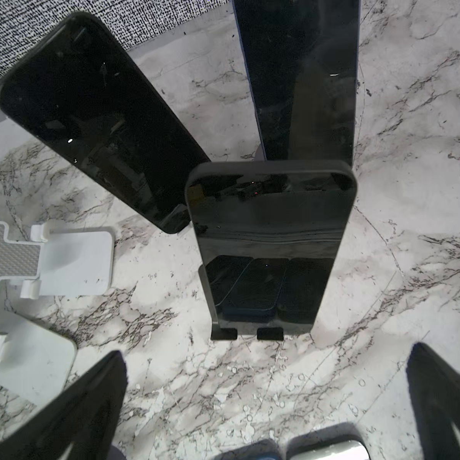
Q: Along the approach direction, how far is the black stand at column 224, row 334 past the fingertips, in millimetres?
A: 80
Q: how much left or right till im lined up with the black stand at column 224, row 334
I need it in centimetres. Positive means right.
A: -1.9
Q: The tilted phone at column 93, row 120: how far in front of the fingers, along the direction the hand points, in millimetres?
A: 112
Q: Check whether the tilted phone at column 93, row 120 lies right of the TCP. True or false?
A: false
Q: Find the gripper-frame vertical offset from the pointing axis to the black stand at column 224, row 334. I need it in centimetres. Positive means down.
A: 7.7
